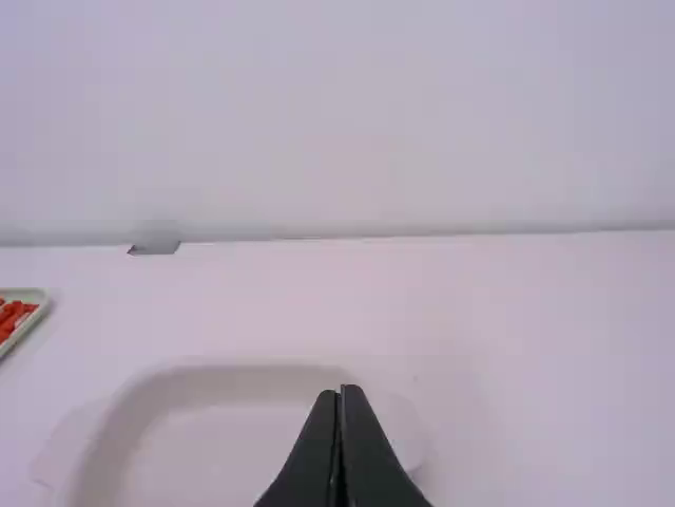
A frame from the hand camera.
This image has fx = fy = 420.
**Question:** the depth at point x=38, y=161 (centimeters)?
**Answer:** It's about 54.5 cm away.

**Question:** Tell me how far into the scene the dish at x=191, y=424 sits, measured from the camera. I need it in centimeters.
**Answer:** The camera is 31.9 cm from the dish at x=191, y=424.

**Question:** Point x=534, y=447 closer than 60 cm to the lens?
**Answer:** yes

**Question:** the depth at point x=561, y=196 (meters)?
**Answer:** It's roughly 0.576 m from the lens.

